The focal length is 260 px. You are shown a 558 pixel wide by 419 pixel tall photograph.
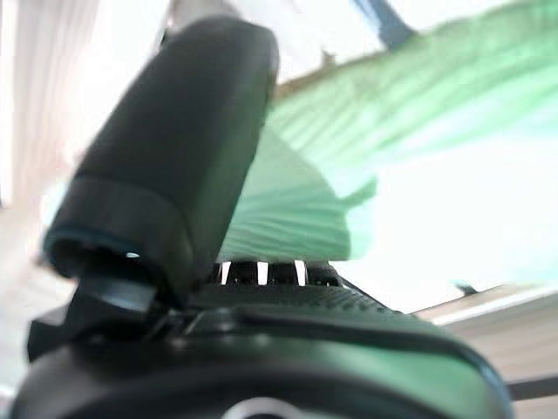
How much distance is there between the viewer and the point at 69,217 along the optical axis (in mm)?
46

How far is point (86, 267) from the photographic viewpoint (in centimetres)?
5.2

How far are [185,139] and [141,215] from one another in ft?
0.066

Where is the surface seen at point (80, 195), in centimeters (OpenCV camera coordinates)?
(-3.2, -0.3, 4.8)

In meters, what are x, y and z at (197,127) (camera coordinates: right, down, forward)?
(-0.014, -0.019, 0.061)

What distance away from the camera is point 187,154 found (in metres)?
0.057

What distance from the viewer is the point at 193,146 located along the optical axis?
0.192 feet

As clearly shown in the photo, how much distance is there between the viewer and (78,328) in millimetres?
48

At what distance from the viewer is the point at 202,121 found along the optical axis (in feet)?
0.205

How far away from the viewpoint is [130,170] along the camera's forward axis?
0.051m

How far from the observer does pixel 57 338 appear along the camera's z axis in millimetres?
48
